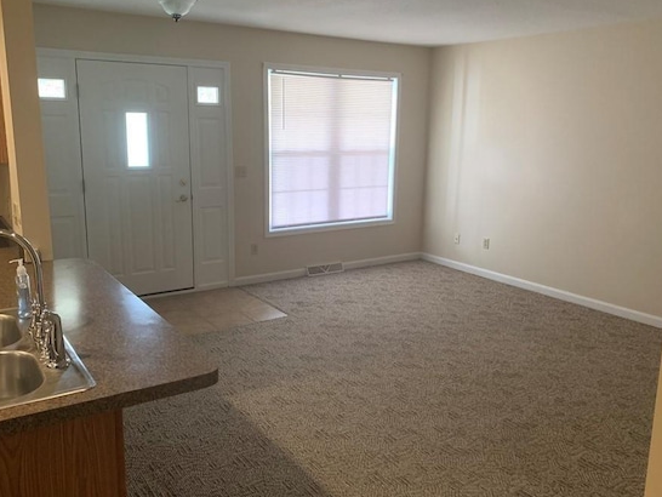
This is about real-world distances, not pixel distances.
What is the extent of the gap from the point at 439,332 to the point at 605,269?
1732 millimetres

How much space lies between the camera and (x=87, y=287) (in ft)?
7.88

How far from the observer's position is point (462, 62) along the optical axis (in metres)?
6.25

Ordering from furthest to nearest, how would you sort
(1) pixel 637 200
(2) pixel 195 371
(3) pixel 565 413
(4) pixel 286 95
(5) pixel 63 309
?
(4) pixel 286 95 → (1) pixel 637 200 → (3) pixel 565 413 → (5) pixel 63 309 → (2) pixel 195 371

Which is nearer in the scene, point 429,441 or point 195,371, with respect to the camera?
point 195,371

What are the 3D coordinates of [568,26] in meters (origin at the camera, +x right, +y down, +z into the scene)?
(2.00, -1.88, 4.95)

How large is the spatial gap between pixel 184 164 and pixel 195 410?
272cm

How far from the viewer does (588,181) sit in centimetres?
520

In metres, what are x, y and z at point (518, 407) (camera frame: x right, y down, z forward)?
(1.06, 0.90, 3.34)

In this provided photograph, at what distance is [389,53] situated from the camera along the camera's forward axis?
6317mm

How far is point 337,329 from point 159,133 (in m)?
2.31

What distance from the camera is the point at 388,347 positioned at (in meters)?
4.24

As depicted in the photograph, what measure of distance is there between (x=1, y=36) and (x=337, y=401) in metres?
2.50

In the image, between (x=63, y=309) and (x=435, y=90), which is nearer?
(x=63, y=309)

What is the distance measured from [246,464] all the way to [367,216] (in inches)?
169

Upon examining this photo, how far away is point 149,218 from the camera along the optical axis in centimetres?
522

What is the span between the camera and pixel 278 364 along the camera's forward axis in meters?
3.89

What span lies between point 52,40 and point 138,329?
3529 millimetres

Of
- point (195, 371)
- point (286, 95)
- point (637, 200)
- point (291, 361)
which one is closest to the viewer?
point (195, 371)

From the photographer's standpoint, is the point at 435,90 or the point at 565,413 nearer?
the point at 565,413

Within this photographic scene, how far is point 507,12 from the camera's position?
14.4ft

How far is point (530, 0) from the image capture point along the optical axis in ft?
13.0

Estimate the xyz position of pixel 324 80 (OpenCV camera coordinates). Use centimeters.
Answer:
(-7, -173, 602)
